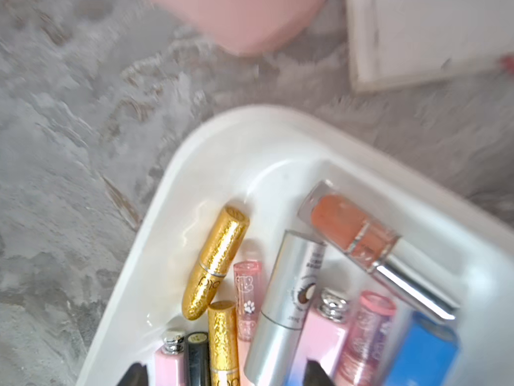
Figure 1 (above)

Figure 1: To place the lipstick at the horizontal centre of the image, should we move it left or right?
left
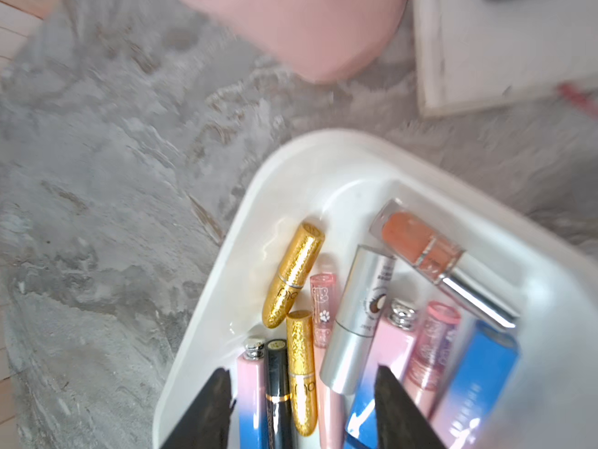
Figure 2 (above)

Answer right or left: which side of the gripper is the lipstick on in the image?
right
